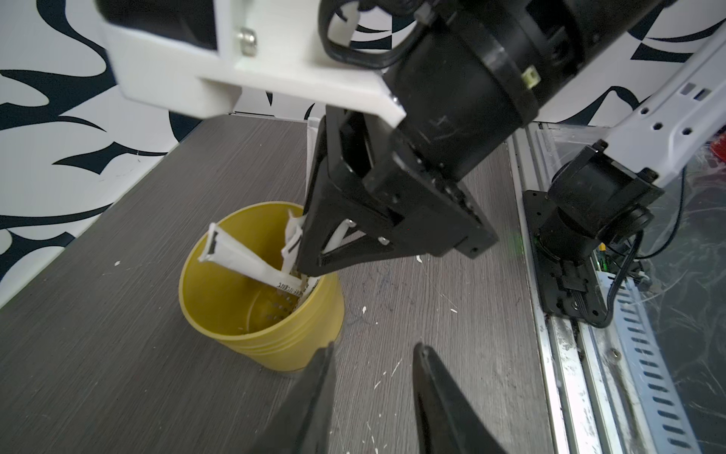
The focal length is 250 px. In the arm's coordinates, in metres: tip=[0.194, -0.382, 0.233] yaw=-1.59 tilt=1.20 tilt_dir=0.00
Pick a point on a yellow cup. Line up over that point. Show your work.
Yellow cup: pixel (278, 345)
Where the gripper would land: (382, 423)
Offset right in the picture ≈ -0.076 m
Offset up in the picture ≈ 0.035 m
Picture right, in the arm's axes = (cos(yaw), sin(yaw)) = (cos(-1.59), sin(-1.59)) = (-0.019, -1.000)
Picture up, in the arm's axes = (-sin(yaw), cos(yaw)) = (1.000, -0.019)
Move = offset right × picture right + offset up × picture up = -0.076 × (-0.019, -1.000) + 0.035 × (1.000, -0.019) = (0.036, 0.075) m
Target = tip + move = (0.194, -0.382) + (0.036, 0.075) = (0.230, -0.307) m
Length of the move = √(0.036² + 0.075²) = 0.083 m
Already lined up (within 0.02 m)? 0.083 ≥ 0.02, so no
